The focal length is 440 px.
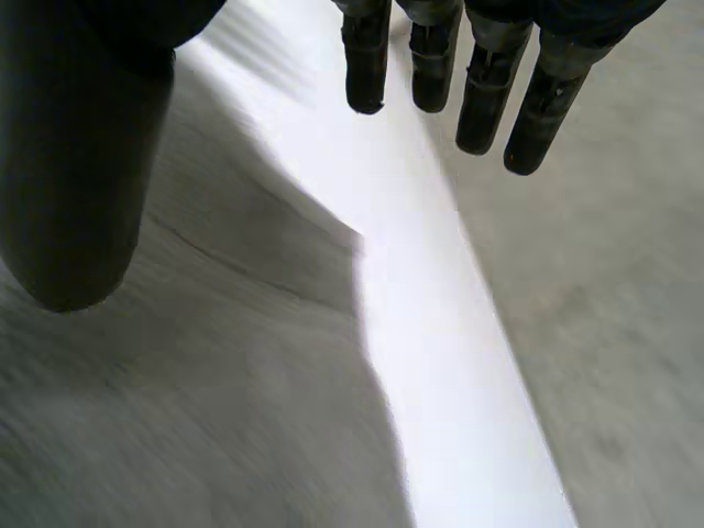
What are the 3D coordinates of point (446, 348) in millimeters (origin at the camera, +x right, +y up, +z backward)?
(101, -91, -447)

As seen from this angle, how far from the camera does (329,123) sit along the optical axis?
1.504 feet

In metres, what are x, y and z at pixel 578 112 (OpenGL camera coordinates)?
(0.332, 0.213, -0.620)

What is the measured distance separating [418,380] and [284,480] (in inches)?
7.03

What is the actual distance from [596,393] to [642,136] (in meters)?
0.339

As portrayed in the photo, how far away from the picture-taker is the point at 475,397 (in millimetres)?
451

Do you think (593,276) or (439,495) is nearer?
(439,495)

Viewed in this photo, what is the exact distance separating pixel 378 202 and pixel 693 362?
40.8 centimetres

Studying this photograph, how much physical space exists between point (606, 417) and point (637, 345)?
0.097 metres

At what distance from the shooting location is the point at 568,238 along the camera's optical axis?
600 millimetres

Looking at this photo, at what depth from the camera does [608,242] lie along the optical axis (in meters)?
0.568

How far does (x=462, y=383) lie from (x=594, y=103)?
1.477 feet

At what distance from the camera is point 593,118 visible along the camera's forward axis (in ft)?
1.989

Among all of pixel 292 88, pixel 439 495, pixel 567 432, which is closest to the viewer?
pixel 439 495

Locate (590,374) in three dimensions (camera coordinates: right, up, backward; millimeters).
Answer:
(313, -148, -556)

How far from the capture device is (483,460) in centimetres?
40.5

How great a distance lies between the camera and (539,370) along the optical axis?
594 mm

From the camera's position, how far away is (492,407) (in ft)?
1.554

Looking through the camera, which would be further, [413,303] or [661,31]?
[661,31]

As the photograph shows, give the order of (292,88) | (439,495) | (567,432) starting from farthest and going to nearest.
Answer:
(567,432) > (292,88) > (439,495)

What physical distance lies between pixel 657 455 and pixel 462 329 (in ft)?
0.891

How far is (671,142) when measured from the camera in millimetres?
543

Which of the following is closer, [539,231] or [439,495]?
[439,495]
